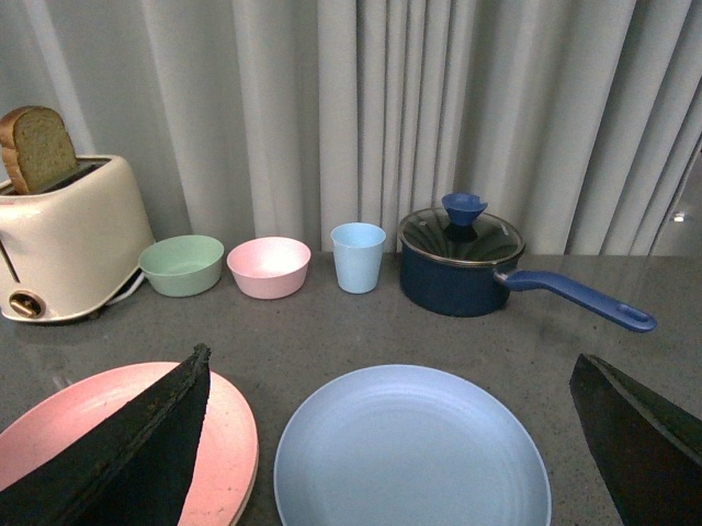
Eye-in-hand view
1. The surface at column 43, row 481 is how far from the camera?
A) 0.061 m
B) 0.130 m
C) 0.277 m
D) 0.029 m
A)
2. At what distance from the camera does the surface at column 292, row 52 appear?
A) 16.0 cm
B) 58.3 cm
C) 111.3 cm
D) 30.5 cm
B)
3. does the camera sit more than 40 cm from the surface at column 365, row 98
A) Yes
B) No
A)
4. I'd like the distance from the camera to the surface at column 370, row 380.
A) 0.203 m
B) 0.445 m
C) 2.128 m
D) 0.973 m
B)
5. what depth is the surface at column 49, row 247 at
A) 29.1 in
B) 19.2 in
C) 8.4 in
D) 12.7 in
B)
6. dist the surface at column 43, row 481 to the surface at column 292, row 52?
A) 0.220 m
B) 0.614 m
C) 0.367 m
B)
